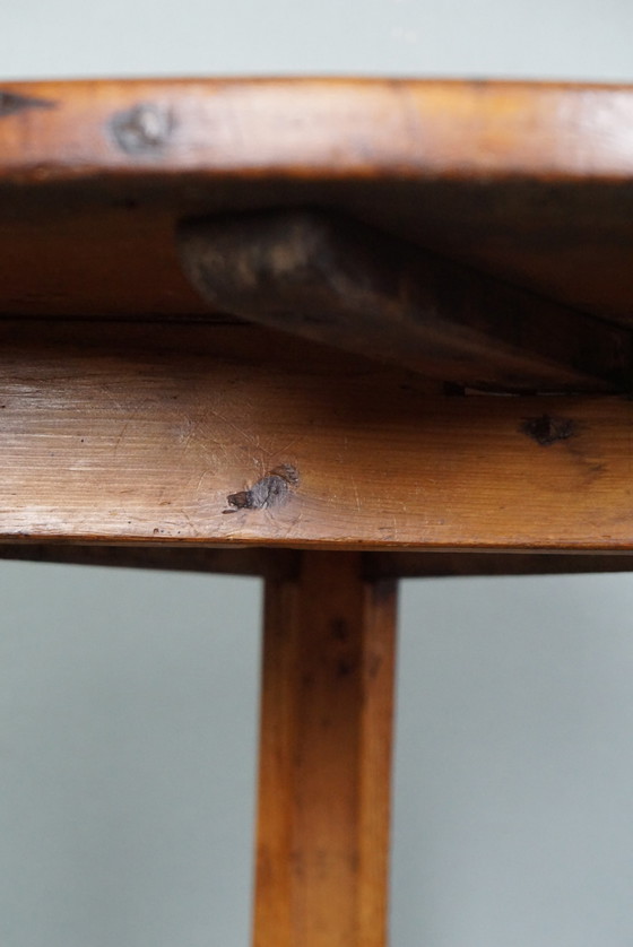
The depth offset of pixel (444, 297) relative to pixel (257, 97) is 60 mm.
The dark knot in wood at (266, 491) has a depth from the camera of 501 mm.
In this image, the depth of pixel (26, 510) is roughly 503 mm.
From where the picture was taken, pixel (104, 326) is about 514 mm away.
The dark knot in wood at (266, 491) and pixel (444, 297) are 97 mm apart.
